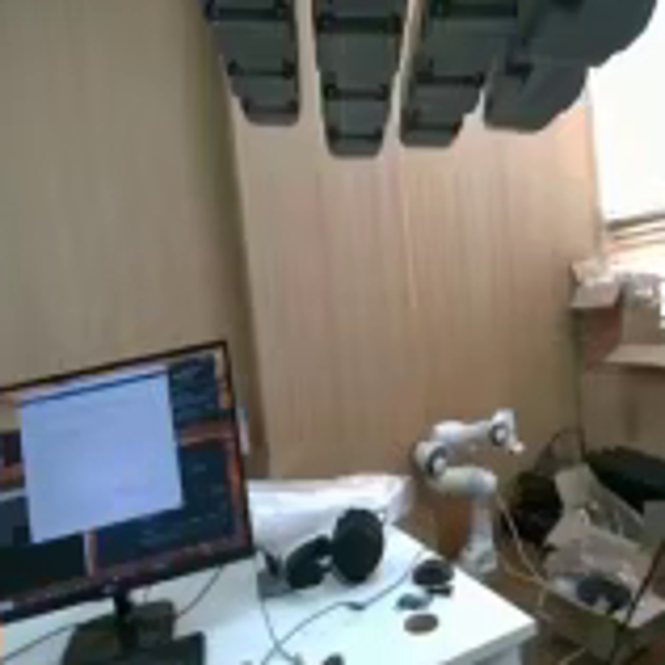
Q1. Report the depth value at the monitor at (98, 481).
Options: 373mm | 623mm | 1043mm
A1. 1043mm

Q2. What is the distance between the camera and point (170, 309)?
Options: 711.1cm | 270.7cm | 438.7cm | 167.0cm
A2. 270.7cm

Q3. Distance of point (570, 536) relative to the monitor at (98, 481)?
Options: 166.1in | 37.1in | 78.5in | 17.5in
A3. 78.5in

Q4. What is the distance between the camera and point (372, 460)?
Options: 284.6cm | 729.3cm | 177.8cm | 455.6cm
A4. 284.6cm

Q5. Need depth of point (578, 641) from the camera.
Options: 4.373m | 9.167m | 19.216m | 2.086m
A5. 2.086m

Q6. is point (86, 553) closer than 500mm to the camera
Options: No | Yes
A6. No

